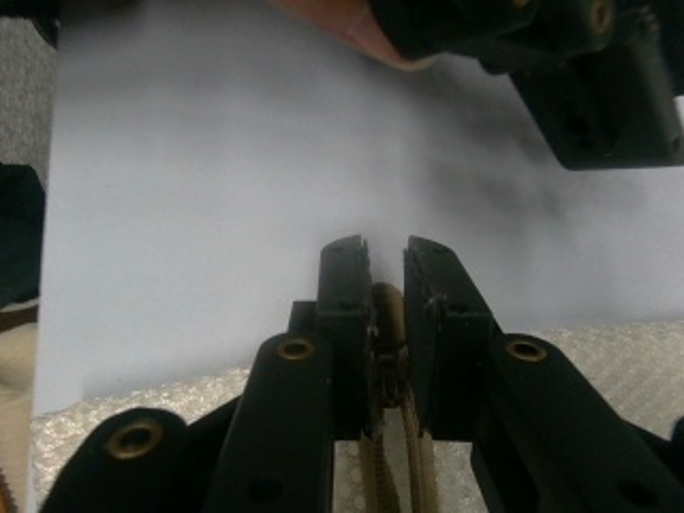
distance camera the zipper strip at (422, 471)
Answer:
Somewhere near 9.2 cm.
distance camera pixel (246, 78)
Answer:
Somewhere near 14.0 cm.
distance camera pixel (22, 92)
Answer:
Somewhere near 84.4 cm.
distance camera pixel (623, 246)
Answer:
Somewhere near 12.8 cm.
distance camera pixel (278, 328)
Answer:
Somewhere near 12.2 cm.
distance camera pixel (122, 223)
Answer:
Somewhere near 12.9 cm.
